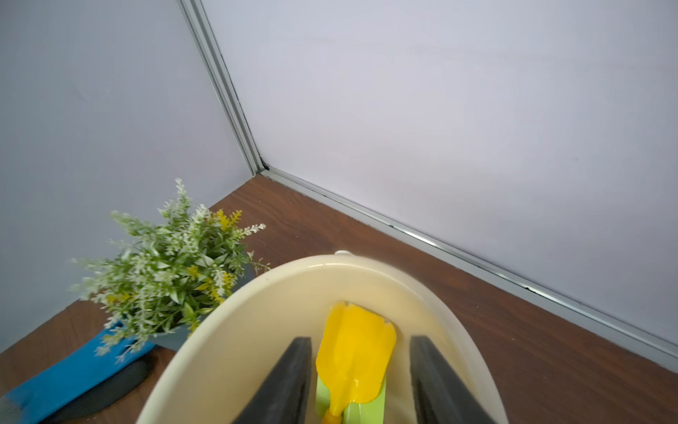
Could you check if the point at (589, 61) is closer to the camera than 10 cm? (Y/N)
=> N.
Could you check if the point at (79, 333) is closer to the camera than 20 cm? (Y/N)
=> N.
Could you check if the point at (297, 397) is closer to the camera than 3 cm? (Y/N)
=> N.
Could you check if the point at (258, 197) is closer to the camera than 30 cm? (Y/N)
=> N.
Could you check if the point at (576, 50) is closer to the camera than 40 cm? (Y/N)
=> Y.
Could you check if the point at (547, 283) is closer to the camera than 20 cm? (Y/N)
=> N.
